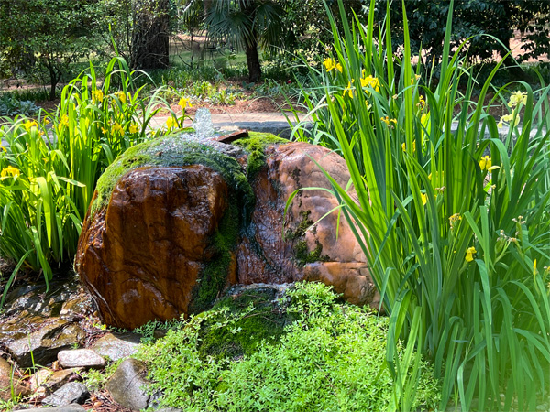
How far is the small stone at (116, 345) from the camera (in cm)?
299.2
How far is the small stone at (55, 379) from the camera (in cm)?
276.0
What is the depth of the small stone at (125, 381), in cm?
254.9
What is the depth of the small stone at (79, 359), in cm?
287.7
